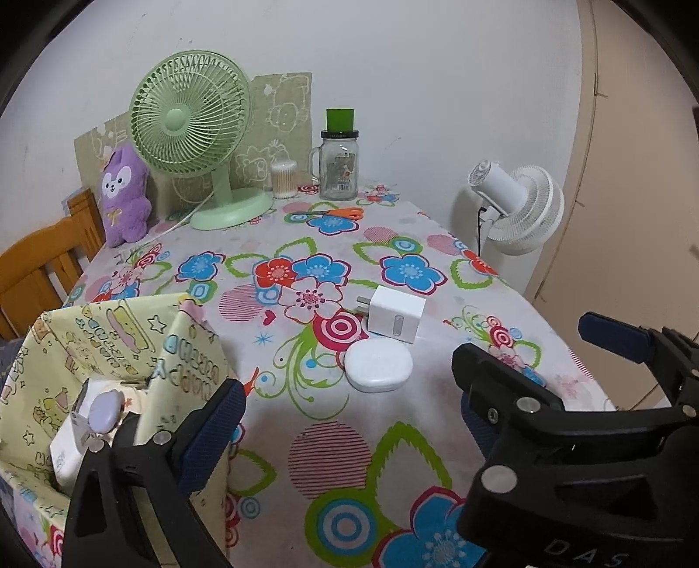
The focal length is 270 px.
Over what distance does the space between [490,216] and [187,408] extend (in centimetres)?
76.1

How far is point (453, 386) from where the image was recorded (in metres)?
0.205

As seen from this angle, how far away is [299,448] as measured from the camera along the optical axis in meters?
0.167

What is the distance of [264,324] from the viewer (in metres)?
0.253

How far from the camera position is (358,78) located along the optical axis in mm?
451

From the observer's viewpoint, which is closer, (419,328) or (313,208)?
(419,328)

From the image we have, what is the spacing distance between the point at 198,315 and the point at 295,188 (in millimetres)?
465

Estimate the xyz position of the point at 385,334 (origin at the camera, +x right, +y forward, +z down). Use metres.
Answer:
(0.031, 0.245, 0.026)

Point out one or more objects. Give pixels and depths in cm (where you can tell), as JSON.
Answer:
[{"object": "wooden chair", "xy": [39, 270]}, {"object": "white charger plug", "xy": [396, 318], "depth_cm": 22.7}, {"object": "white oval case", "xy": [379, 365], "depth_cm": 20.2}, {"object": "flowered tablecloth", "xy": [332, 459], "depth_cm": 16.2}, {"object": "green desk fan", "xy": [192, 126], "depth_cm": 26.6}, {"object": "white floor fan", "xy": [520, 205], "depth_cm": 58.2}]

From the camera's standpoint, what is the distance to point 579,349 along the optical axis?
90.8 centimetres

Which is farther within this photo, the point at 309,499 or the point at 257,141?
the point at 257,141

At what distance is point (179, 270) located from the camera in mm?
328

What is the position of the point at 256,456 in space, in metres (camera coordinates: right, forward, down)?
(-0.067, 0.159, 0.106)

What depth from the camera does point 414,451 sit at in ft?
0.544

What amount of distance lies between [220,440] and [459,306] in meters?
0.261

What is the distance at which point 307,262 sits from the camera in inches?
13.26

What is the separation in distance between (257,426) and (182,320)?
10.0 centimetres
